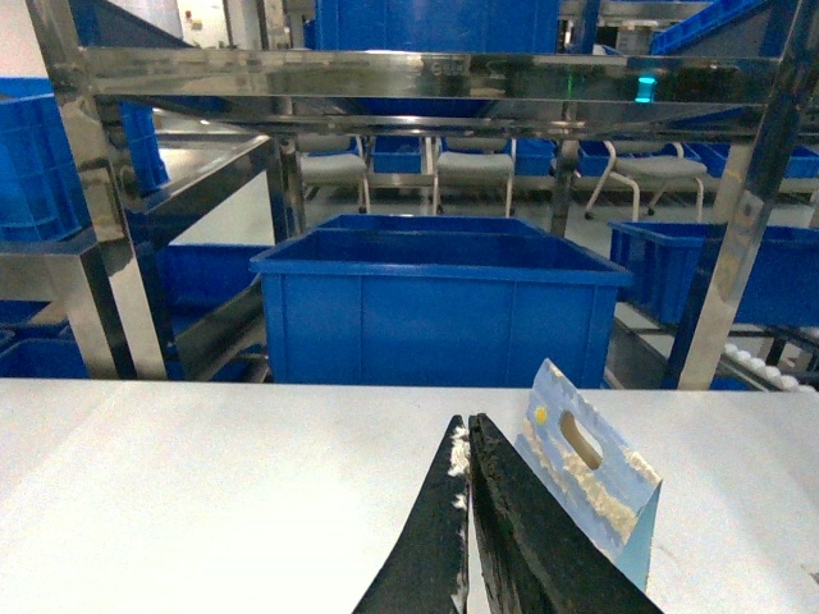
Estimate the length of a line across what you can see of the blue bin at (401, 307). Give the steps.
Real span ≈ 44.0 cm
Edges: (265, 305), (612, 312)
Apparent span = √((612 − 265)² + (312 − 305)²) = 347 px
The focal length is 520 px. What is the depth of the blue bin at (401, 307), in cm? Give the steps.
Distance from the camera = focal length × real span / apparent span = 520 × 44.0 / 347 = 65.9 cm
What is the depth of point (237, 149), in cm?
107.4
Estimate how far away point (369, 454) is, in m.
0.513
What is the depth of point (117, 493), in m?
0.460
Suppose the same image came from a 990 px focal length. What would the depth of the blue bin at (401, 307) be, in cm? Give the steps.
Distance from the camera = focal length × real span / apparent span = 990 × 44.0 / 347 = 125.5 cm
